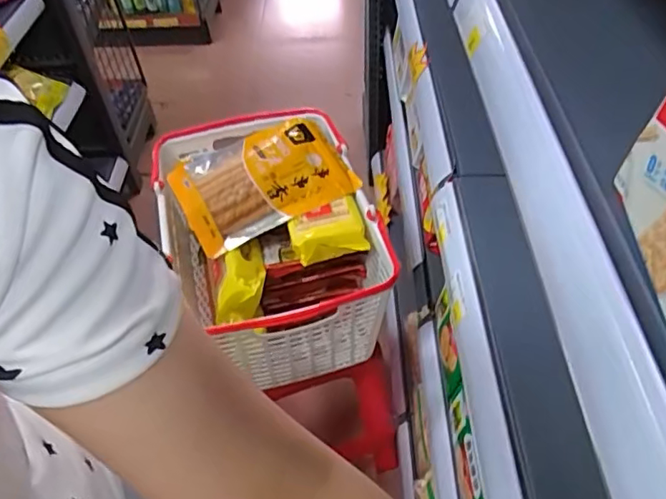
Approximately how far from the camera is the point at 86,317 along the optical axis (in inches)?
7.91

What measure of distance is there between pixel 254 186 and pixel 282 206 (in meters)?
0.050

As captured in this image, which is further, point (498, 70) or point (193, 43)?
point (193, 43)

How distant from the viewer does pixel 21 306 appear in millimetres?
189

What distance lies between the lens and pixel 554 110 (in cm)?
36.0

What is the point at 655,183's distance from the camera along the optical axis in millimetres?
269

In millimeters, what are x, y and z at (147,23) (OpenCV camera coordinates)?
(-680, -830, 2100)

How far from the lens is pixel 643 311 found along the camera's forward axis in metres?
0.259

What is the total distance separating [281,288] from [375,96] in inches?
34.54

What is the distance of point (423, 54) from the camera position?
84.8 centimetres

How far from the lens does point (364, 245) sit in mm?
785

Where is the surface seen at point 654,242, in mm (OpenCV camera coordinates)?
(152, -3, 261)

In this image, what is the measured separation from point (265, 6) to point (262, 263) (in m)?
2.215

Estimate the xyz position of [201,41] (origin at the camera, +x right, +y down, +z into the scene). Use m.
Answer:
(-0.494, -0.781, 2.145)

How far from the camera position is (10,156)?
18.6cm

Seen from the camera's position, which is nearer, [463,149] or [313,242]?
[313,242]

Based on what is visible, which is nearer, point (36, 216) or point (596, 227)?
point (36, 216)

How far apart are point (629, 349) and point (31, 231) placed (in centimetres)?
24.8

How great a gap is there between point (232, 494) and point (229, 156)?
0.663 metres

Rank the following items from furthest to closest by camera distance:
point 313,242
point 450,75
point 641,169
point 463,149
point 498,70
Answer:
point 463,149 > point 450,75 > point 313,242 > point 498,70 > point 641,169

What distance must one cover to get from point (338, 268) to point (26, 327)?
66.4cm

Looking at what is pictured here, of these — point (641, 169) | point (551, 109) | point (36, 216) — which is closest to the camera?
point (36, 216)

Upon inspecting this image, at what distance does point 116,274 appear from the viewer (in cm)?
21.3
